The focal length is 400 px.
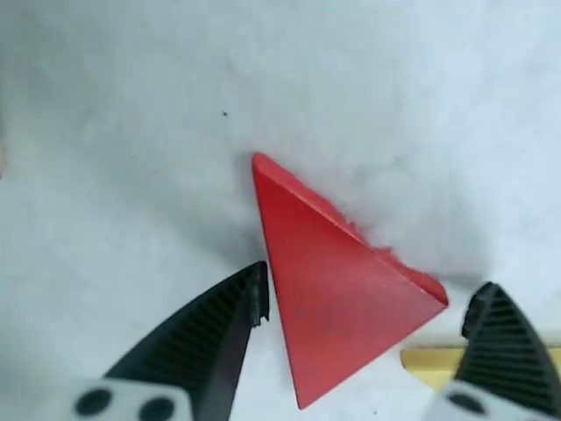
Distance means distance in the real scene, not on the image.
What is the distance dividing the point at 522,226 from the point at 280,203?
0.215ft

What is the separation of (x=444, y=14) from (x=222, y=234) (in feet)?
0.26

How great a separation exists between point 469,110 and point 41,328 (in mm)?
159

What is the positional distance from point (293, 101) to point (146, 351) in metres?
0.07

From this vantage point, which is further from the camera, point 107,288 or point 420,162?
point 107,288

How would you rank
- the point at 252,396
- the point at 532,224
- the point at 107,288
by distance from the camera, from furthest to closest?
the point at 252,396, the point at 107,288, the point at 532,224

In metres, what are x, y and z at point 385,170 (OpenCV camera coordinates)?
(0.028, -0.009, 0.103)

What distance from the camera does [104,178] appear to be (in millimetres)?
113

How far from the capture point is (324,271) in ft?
0.37

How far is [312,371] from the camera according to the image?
0.13 metres

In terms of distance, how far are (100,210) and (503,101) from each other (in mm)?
110

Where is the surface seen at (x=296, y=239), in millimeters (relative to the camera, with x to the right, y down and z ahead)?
(6, 9, 107)

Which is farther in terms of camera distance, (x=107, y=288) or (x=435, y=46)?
(x=107, y=288)

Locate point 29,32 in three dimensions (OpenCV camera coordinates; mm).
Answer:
(-58, -40, 94)

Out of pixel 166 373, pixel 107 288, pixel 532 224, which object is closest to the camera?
pixel 166 373

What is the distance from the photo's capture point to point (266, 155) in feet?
0.34

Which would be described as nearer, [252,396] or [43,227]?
[43,227]

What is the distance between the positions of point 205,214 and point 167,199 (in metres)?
0.01

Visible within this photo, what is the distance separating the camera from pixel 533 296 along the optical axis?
0.12m

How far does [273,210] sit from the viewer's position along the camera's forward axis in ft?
0.34

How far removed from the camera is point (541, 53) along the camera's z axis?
8.5cm

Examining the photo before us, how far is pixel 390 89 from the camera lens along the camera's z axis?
9.2 cm

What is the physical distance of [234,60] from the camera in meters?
0.09
